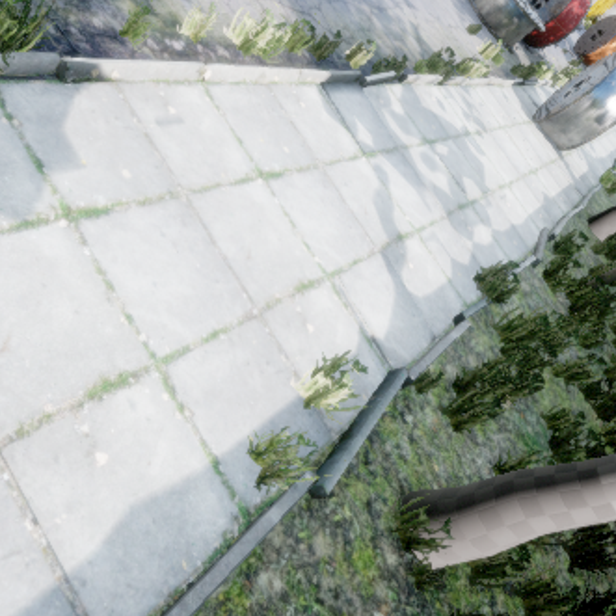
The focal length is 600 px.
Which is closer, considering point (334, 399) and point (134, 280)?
point (134, 280)

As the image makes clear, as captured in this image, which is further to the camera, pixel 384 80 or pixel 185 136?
pixel 384 80

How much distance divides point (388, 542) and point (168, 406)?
1.75m

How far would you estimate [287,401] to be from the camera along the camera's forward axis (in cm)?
391

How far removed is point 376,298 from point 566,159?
10889mm

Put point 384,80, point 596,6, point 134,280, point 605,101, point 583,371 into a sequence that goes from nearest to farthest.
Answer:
point 134,280
point 583,371
point 384,80
point 605,101
point 596,6

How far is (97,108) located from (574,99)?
1143 cm

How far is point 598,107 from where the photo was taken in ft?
40.9

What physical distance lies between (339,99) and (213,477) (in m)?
4.89

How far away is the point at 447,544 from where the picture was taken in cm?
394

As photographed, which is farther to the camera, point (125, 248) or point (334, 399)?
point (334, 399)

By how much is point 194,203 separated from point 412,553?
2.74 metres

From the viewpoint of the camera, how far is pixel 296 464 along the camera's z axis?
3.37 m

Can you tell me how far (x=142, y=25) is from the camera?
14.5ft

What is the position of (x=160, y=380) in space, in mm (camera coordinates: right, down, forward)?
(-828, 399, 3260)

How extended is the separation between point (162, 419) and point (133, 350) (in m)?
0.40

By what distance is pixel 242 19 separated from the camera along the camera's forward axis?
612 cm

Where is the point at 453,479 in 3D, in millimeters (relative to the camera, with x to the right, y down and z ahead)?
(1088, 1309, 4821)

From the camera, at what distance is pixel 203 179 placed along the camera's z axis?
14.3 feet

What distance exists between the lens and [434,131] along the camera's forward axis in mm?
8660

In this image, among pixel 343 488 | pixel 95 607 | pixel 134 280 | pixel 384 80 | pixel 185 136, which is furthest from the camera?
pixel 384 80

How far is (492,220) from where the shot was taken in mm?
8463

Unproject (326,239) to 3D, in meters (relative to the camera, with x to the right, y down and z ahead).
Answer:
(0.14, -0.61, 5.20)
